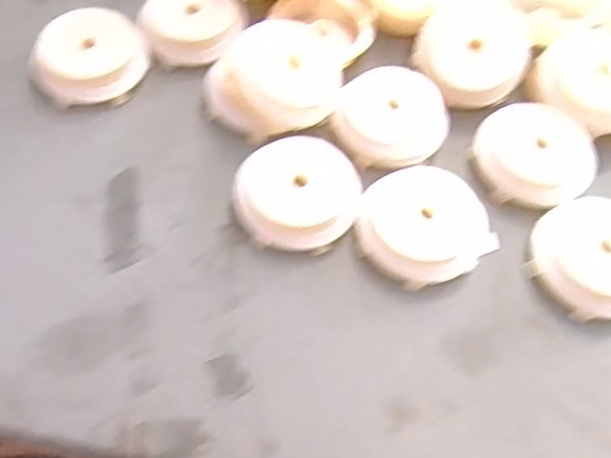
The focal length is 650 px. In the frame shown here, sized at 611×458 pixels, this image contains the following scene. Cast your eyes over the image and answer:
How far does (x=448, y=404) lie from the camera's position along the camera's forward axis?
0.280m

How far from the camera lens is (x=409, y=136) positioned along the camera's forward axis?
334 millimetres

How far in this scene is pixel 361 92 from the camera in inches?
13.29

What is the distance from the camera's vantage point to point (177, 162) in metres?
0.323

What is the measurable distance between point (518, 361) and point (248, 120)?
0.171 metres

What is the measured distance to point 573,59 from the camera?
346 mm

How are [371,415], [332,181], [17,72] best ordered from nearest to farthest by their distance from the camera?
[371,415], [332,181], [17,72]

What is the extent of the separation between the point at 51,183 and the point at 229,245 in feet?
0.309

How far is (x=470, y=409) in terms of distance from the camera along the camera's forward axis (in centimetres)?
28.0

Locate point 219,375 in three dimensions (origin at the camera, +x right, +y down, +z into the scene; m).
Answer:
(-0.036, 0.062, 0.276)

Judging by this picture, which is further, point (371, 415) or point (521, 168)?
point (521, 168)

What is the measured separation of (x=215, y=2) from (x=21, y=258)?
174 millimetres

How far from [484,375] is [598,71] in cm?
17.6

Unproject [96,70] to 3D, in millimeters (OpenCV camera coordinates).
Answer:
(-110, -83, 335)

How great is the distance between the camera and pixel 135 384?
27.3 centimetres

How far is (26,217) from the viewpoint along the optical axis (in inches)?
12.00

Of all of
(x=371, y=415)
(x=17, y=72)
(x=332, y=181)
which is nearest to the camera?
(x=371, y=415)

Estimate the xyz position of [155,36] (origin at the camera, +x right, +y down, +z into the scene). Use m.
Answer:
(-0.082, -0.105, 0.349)

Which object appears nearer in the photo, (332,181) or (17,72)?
(332,181)

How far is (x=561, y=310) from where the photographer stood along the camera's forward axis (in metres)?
0.306

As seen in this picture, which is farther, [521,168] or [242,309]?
[521,168]

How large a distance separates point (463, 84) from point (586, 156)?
73 millimetres

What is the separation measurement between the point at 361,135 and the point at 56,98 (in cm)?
16.0
